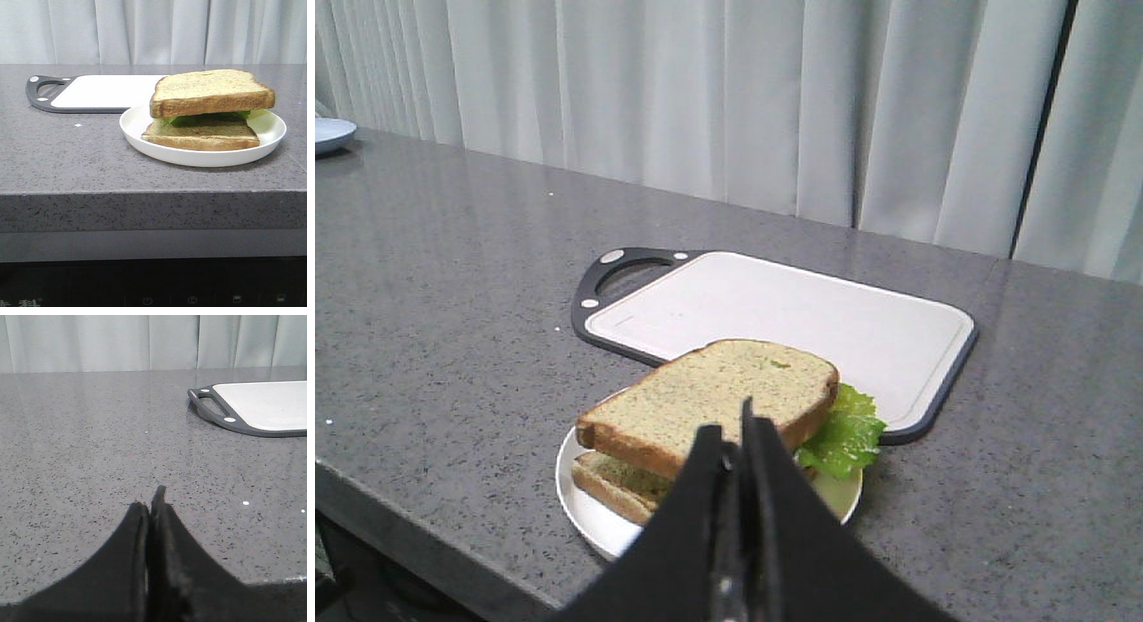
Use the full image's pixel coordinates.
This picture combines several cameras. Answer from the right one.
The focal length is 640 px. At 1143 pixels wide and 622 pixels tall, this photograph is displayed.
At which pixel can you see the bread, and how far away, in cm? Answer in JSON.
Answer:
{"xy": [718, 394], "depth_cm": 37.7}

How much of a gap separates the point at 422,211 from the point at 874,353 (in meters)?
0.640

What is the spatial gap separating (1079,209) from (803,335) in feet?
1.245

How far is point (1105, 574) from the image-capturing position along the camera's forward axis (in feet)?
1.123

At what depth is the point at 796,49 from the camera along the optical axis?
2.616 feet

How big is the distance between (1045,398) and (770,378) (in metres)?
0.243

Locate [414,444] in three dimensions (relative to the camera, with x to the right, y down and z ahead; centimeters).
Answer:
(-20.6, 9.9, 42.6)

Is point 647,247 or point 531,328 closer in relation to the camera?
point 531,328

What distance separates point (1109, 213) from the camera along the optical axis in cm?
70.0

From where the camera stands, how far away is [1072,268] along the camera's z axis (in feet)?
2.413

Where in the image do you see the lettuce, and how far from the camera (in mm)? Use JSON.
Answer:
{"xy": [844, 433], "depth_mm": 375}

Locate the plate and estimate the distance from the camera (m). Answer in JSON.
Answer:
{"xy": [589, 499], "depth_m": 0.373}

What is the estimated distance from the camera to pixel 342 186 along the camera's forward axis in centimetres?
95.4

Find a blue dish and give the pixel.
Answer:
(327, 133)

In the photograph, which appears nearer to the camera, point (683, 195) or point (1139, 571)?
point (1139, 571)

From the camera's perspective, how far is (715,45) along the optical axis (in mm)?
851

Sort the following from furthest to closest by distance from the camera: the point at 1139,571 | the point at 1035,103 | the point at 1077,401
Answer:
the point at 1035,103
the point at 1077,401
the point at 1139,571

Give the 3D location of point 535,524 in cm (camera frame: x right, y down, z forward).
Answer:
(-10.7, 12.9, 36.4)

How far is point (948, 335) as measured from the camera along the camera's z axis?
1.855 feet

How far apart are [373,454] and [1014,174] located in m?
0.677

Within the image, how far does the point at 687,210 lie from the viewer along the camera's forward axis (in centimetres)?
89.5
